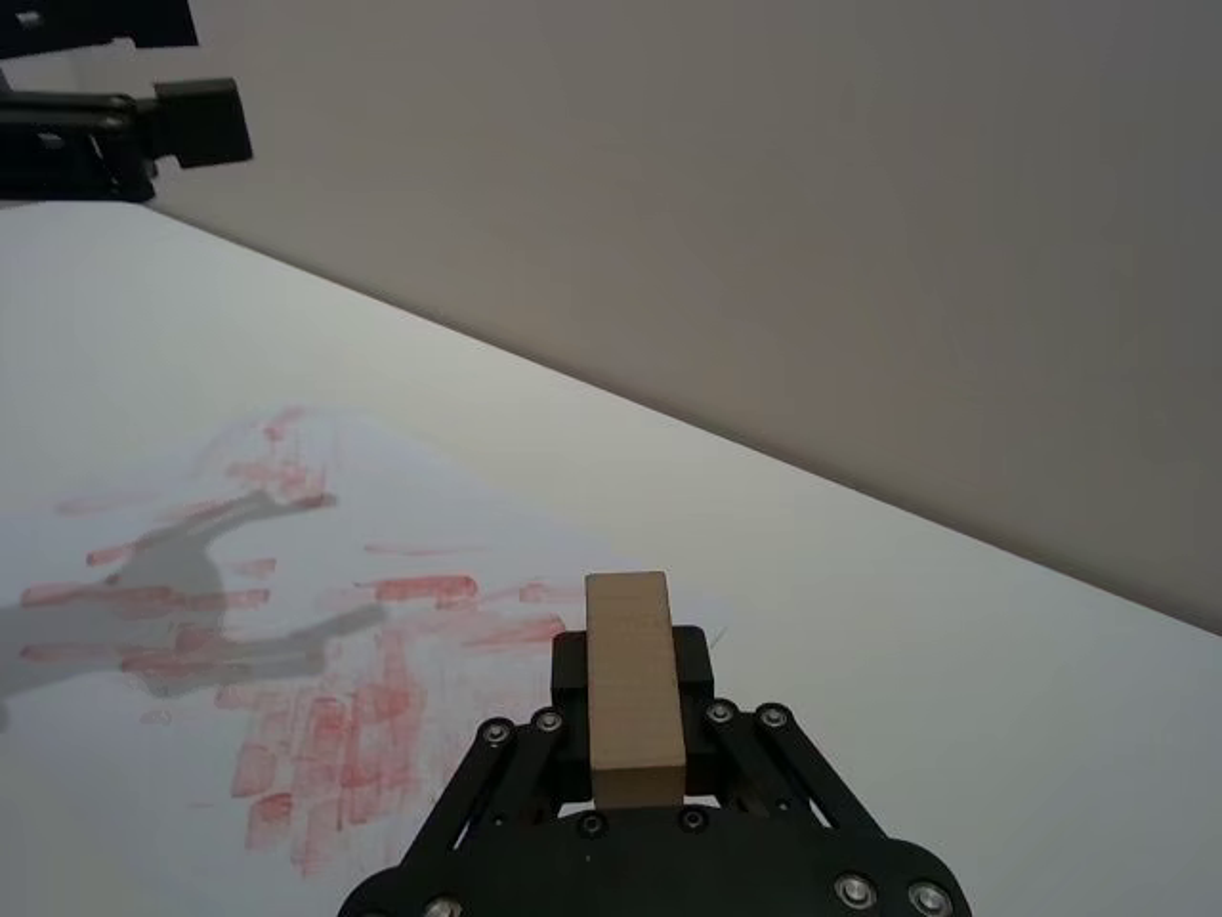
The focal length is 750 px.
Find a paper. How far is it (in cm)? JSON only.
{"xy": [264, 631], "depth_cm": 28.8}
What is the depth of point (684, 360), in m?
0.45
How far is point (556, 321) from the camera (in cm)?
48.6
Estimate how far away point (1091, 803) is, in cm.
25.7
